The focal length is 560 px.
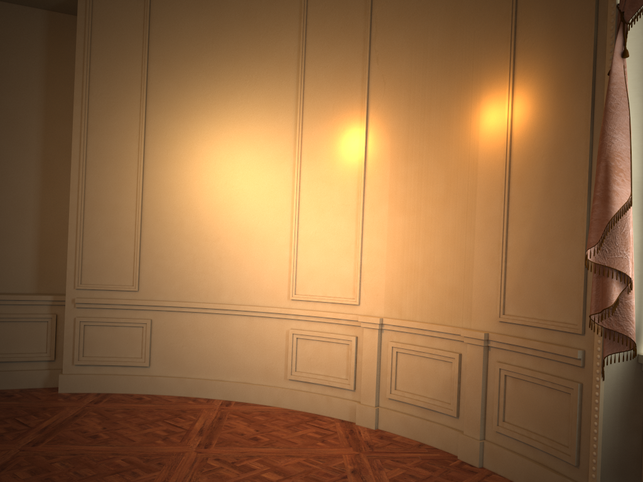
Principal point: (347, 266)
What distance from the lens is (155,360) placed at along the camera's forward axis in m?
5.28

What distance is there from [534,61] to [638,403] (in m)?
2.09

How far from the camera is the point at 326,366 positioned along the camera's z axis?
15.7 feet

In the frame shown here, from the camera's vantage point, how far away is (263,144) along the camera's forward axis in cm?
511

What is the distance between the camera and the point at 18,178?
5496mm

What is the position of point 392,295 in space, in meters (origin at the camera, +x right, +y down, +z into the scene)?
(0.36, 0.23, 4.41)

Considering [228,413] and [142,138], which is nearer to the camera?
[228,413]

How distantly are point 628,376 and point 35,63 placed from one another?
19.3ft

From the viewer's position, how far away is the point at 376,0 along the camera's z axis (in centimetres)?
460

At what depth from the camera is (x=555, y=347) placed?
3.14 meters

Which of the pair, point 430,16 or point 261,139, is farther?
point 261,139

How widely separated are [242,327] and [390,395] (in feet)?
5.21

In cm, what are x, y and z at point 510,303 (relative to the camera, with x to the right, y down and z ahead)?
(104, 23, 356)

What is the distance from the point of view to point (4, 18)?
5427 millimetres

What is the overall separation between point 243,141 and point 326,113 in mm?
865

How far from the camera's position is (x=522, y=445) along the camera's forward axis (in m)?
3.42

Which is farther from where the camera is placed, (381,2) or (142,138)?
(142,138)

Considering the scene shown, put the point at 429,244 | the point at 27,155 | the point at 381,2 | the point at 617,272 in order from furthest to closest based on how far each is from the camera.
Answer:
the point at 27,155, the point at 381,2, the point at 429,244, the point at 617,272

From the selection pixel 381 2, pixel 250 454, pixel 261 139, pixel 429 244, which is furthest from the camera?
pixel 261 139

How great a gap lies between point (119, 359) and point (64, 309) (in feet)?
2.55

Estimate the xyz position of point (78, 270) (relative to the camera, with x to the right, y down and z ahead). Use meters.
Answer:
(-2.51, 0.03, 5.20)

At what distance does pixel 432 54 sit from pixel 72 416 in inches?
157

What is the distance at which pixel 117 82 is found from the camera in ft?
17.3
